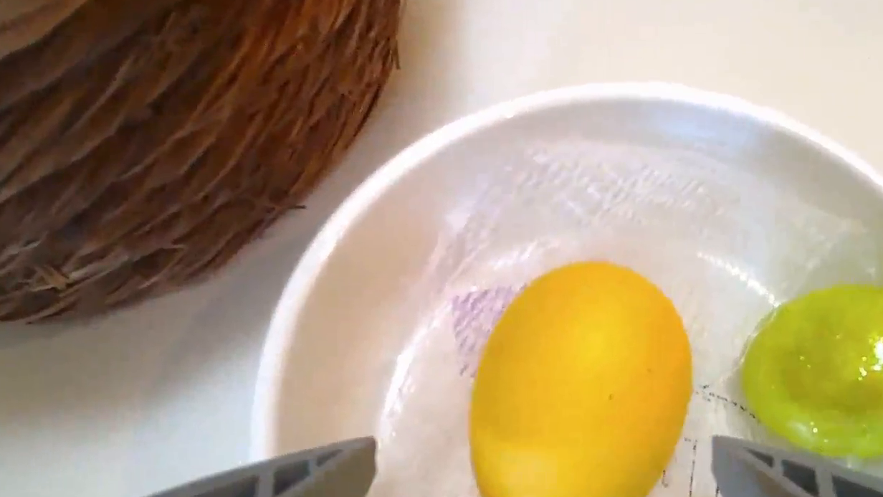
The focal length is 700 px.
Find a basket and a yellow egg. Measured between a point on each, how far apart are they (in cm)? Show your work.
Basket: at (107, 45), depth ≈ 10.5 cm
Yellow egg: at (585, 361), depth ≈ 12.4 cm
Offset in the image plane ≈ 9.4 cm
Depth offset = 12.4 − 10.5 = 1.9 cm
Distance = √(offset in the image plane² + depth offset²) = √(9.4² + 1.9²) = 9.6 cm
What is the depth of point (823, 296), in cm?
13.6
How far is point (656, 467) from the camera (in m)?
0.12
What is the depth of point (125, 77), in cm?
11.4
